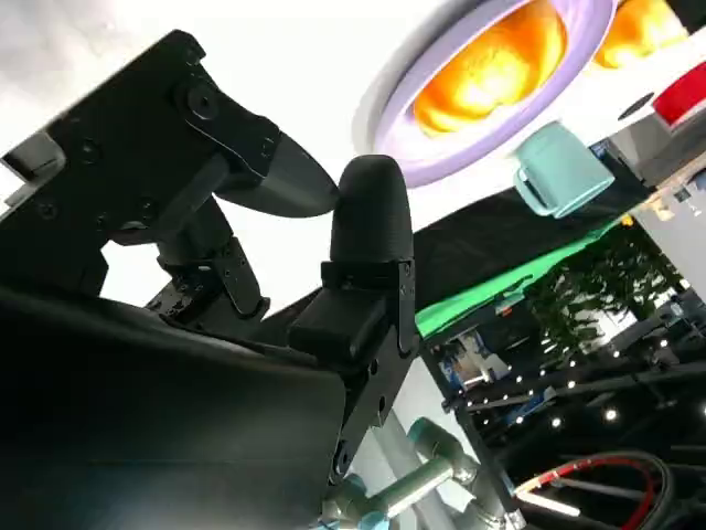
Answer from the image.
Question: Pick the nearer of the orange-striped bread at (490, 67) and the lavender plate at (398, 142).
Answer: the orange-striped bread

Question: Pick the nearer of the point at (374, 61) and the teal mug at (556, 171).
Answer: the point at (374, 61)

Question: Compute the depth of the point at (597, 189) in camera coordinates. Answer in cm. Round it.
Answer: 49 cm

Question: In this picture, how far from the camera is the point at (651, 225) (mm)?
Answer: 2579 mm

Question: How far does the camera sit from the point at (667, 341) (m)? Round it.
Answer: 4.10 m

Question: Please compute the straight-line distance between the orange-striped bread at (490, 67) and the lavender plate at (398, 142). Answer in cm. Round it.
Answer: 10 cm

